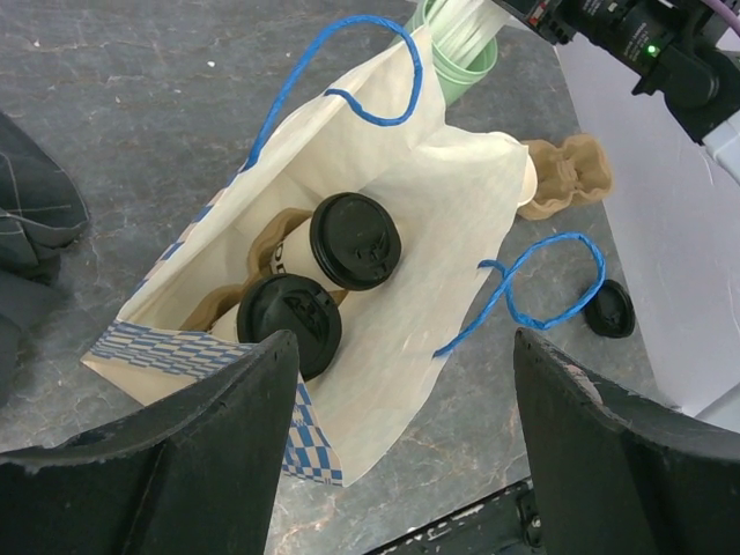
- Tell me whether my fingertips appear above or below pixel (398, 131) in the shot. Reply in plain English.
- In the shot, the fingertips are below pixel (398, 131).
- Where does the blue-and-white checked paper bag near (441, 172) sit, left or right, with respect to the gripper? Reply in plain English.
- Right, as far as I can tell.
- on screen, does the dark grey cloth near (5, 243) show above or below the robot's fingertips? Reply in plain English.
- The dark grey cloth near (5, 243) appears above the robot's fingertips in the picture.
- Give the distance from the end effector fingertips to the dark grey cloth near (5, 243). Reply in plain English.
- It's 333 mm.
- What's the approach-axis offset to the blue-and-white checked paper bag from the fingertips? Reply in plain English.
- About 242 mm, forward only.
